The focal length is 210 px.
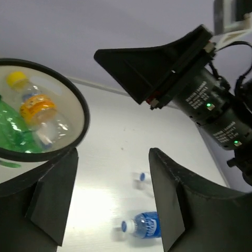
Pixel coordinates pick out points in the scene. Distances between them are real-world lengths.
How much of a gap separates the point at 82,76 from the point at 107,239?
0.580m

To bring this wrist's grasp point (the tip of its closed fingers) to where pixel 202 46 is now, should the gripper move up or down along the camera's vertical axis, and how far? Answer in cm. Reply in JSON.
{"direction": "up", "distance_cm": 9.2}

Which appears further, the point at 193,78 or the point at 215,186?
the point at 193,78

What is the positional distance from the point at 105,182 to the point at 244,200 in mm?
556

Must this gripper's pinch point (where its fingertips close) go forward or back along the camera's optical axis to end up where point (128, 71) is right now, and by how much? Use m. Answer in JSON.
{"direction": "forward", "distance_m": 0.075}

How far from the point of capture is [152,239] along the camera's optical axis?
0.542 meters

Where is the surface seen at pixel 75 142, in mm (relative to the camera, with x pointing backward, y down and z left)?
(-302, 24, 74)

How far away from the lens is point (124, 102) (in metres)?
0.845

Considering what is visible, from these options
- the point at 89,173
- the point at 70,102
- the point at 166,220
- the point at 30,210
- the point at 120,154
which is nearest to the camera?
the point at 30,210

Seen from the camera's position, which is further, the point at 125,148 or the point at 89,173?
the point at 125,148

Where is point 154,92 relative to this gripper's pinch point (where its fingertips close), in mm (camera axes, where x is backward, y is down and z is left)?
(-74, -55, -41)

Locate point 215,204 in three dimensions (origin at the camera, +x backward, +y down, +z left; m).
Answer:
(-0.046, 0.017, -0.020)

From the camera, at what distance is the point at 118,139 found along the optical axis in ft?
2.294

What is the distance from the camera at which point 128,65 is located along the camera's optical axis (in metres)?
0.222

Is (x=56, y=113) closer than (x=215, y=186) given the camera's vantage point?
No

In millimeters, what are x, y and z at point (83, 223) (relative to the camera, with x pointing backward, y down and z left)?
(-475, 229, 100)

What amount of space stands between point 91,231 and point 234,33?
47.1cm

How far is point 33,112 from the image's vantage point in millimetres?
320

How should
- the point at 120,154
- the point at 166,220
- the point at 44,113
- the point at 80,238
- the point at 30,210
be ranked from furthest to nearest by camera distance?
the point at 120,154 → the point at 80,238 → the point at 44,113 → the point at 166,220 → the point at 30,210

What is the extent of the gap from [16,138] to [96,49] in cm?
51.1

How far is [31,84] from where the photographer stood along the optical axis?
0.347 m

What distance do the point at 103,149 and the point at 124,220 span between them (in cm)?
21.2

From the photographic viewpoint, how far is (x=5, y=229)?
59mm

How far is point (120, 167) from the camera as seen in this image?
631 mm

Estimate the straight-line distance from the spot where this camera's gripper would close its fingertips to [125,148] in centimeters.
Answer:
54.4

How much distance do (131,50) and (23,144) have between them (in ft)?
0.714

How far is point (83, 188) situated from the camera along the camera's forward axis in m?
0.527
